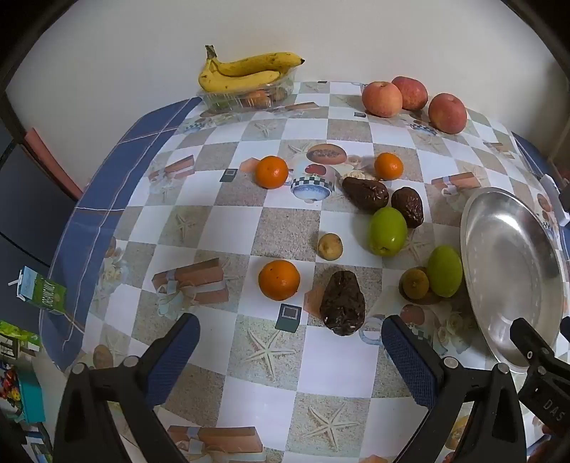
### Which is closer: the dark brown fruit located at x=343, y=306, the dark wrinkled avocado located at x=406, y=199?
the dark brown fruit

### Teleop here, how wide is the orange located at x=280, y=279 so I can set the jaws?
~3.4 cm

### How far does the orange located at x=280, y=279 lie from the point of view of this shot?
~17.3 cm

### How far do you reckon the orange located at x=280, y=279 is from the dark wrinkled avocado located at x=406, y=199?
~14.7 cm

